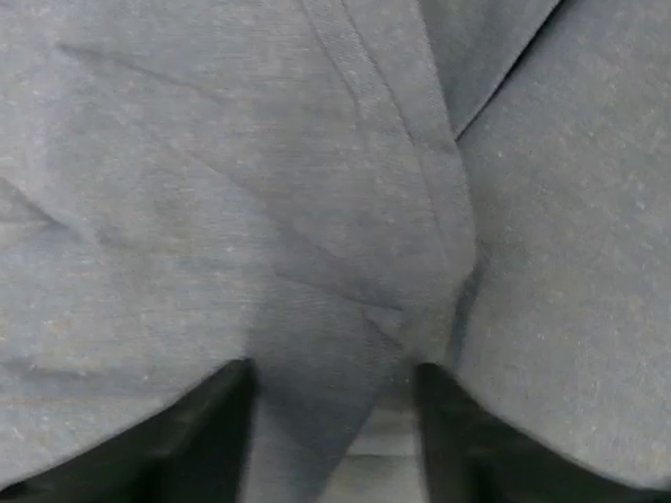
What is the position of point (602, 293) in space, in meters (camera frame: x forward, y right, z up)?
(0.160, 0.071, -0.011)

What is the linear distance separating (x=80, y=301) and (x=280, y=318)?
53 millimetres

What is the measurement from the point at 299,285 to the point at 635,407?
100 millimetres

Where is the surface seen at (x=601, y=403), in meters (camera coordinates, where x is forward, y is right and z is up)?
(0.166, 0.074, -0.042)

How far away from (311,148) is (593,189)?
0.072 metres

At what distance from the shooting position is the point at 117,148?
155 millimetres

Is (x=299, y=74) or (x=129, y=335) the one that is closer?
(x=299, y=74)

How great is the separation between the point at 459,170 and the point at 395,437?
0.077 meters

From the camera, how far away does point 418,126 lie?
141 millimetres

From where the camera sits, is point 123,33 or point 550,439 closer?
point 123,33

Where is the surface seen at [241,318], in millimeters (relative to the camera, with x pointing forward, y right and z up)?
(155, -24, -17)

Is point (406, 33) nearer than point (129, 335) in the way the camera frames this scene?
Yes

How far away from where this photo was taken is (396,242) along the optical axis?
0.477ft

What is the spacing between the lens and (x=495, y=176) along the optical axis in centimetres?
15.7

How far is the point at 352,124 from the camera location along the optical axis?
142 mm

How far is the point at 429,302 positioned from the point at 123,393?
85 millimetres

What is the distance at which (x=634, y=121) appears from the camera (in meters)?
0.150

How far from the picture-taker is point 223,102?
0.480 ft

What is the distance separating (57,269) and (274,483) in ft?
0.266

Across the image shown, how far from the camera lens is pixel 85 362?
163 millimetres

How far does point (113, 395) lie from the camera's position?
0.539 feet
